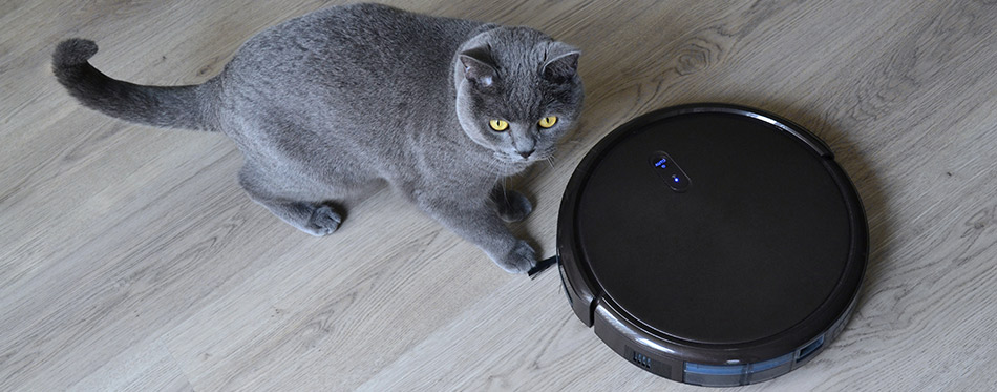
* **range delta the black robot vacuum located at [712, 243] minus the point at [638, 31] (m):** -0.21
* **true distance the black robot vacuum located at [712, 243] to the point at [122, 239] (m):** 0.68
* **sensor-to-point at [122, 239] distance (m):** 1.30
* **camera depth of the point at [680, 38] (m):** 1.36
